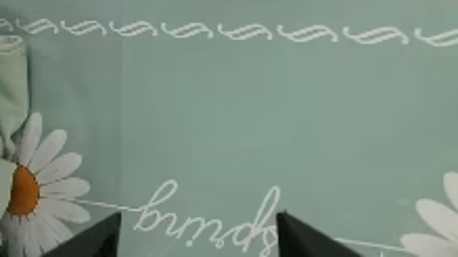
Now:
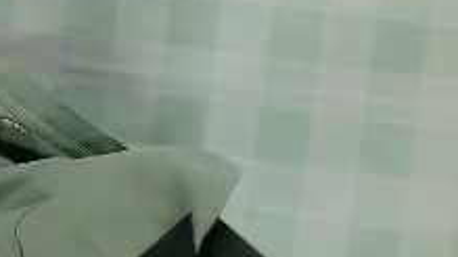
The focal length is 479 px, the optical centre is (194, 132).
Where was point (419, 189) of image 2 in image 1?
out of view
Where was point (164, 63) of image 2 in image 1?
out of view
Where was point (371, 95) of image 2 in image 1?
out of view
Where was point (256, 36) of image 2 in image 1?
out of view
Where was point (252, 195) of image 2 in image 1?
out of view
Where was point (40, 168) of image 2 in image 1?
out of view
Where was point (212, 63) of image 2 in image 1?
out of view
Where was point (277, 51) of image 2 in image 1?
out of view
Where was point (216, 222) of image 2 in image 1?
on the gripper
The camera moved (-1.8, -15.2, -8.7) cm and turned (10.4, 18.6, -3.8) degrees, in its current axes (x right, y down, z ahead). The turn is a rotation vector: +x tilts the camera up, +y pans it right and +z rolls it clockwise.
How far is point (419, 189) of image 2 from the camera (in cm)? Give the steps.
Match in image 1: out of view, so can't triangulate
Estimated depth ≈ 36.5 cm
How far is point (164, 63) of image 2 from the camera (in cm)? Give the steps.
Match in image 1: out of view, so can't triangulate
Estimated depth ≈ 36.8 cm
